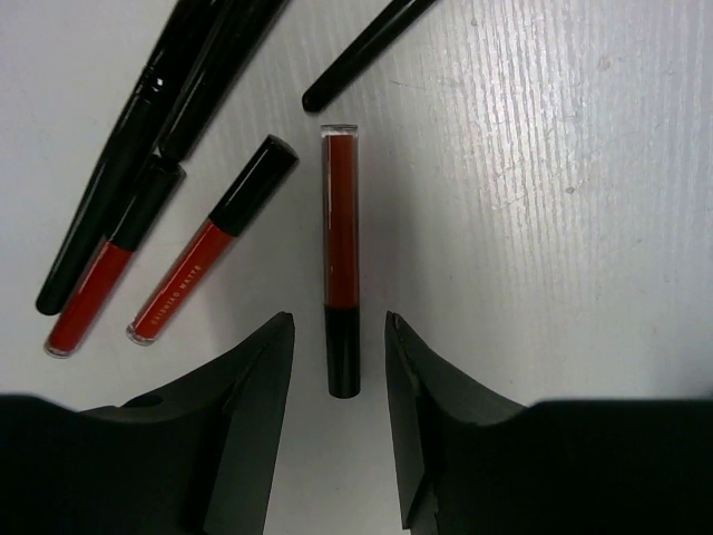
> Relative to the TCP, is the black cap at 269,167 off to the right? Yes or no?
no
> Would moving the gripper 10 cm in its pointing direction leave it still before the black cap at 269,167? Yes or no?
no
